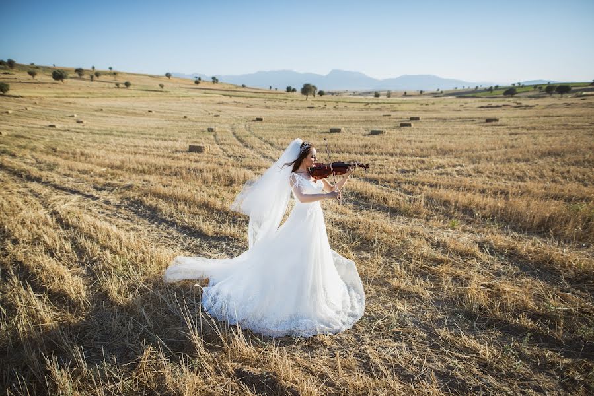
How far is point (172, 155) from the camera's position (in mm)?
16078

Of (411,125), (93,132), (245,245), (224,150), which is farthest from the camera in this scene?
(411,125)

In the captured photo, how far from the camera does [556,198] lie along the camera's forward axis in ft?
30.7

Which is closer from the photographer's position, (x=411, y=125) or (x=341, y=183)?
(x=341, y=183)

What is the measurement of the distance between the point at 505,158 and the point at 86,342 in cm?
1768

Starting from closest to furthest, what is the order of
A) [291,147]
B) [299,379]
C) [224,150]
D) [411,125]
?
[299,379], [291,147], [224,150], [411,125]

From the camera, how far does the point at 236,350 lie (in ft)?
12.5

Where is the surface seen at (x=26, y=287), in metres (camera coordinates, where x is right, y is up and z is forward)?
(-4.50, -1.49, 5.00)

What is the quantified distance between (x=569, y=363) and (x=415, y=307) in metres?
1.83

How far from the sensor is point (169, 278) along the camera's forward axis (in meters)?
5.26

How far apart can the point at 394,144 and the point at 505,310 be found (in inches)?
617

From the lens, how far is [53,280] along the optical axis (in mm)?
5133

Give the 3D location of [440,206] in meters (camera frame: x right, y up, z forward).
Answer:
(4.30, -0.27, 9.01)

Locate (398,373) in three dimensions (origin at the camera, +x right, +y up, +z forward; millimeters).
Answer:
(1215, -2095, 3584)

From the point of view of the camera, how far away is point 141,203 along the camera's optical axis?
9266mm

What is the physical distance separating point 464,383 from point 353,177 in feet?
30.4

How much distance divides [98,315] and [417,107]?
213ft

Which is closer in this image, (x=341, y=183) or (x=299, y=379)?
(x=299, y=379)

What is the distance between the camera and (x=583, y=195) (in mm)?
9219

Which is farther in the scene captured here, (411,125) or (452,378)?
(411,125)

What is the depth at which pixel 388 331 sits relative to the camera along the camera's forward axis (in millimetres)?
4254

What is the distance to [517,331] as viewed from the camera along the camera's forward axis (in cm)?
420

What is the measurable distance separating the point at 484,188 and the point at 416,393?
910 cm
